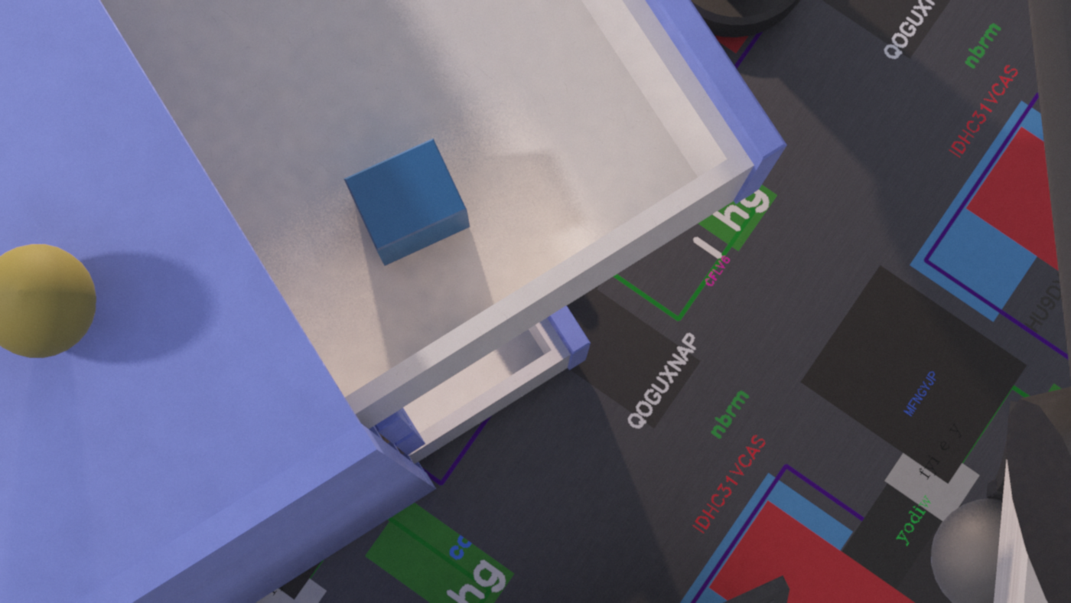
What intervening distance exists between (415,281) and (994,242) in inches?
19.23

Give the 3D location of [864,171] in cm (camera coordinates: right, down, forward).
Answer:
(21.3, -8.4, 112.3)

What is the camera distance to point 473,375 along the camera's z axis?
1086 mm

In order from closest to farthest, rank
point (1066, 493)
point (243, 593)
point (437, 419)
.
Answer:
point (1066, 493), point (243, 593), point (437, 419)

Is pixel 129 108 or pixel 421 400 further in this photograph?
pixel 421 400

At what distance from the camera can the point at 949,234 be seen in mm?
1117

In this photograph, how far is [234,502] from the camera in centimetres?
66.0

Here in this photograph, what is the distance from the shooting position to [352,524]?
0.951 m

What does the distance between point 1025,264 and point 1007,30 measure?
155mm

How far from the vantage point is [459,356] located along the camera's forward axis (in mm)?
721

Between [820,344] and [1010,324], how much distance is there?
0.123m

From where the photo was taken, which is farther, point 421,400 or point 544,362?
point 421,400

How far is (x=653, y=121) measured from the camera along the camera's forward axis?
787 mm

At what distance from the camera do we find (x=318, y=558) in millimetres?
1043

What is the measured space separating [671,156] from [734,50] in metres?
0.369

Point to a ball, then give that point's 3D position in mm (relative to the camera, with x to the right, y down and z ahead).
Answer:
(43,301), at (-178, 0, 630)

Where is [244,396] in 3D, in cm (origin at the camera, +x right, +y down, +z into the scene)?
(-11.2, 3.6, 66.6)

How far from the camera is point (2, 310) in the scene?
24.78 inches
